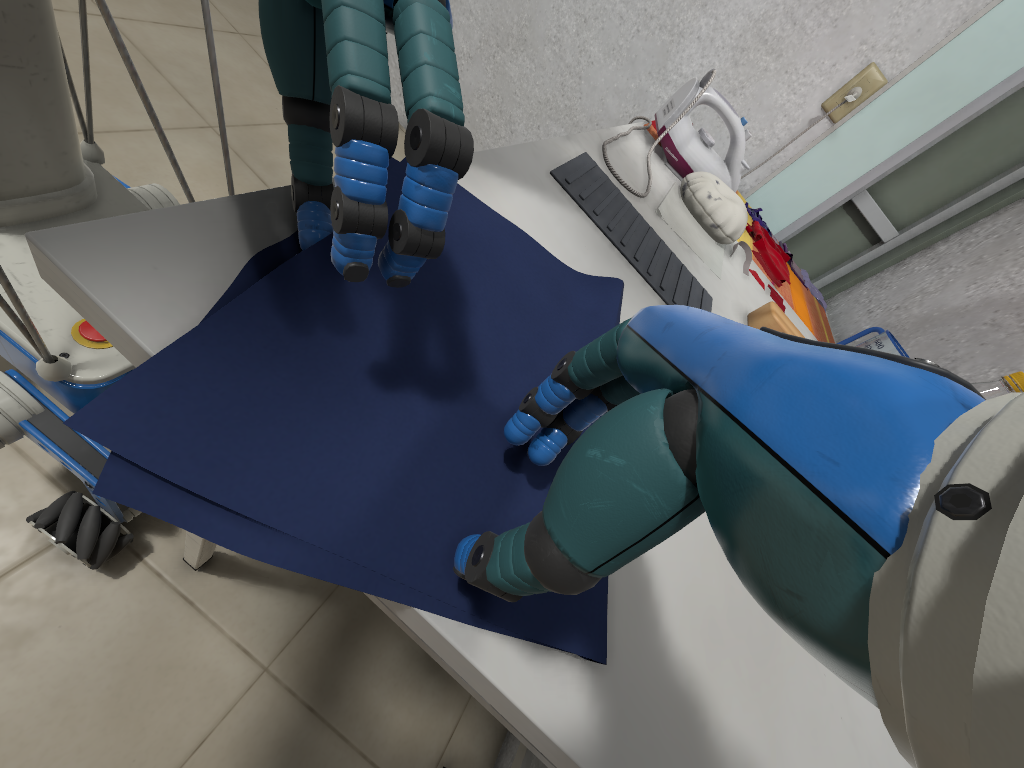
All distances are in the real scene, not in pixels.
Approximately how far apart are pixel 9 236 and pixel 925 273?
6.184 ft

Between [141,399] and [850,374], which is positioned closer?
[850,374]

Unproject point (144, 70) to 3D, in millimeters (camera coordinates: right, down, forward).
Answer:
(-1034, -882, 1105)

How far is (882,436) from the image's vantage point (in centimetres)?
5.0

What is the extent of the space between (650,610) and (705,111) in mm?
1523

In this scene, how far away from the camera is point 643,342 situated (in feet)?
0.36

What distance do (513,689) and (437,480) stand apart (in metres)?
0.09

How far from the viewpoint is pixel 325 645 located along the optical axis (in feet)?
2.53

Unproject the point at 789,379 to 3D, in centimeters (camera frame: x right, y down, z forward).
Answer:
(4.5, -0.1, 6.4)

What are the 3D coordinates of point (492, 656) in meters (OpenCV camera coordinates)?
(-0.008, 0.114, 0.164)

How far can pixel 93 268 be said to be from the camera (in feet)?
0.47

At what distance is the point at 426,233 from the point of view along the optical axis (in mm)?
134

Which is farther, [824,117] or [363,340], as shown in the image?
[824,117]

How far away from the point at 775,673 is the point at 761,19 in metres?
1.55

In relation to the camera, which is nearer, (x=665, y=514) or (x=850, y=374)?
(x=850, y=374)

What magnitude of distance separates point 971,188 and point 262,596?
210.7 cm

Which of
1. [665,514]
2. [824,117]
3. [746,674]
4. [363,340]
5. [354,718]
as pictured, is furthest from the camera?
[824,117]

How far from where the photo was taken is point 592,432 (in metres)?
0.09

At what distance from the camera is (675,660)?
22.2 cm

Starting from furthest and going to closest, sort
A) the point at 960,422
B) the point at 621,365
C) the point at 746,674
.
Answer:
the point at 746,674 → the point at 621,365 → the point at 960,422

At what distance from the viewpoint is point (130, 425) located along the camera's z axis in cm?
12.8

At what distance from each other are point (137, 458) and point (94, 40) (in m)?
1.66

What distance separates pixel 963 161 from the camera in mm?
1132
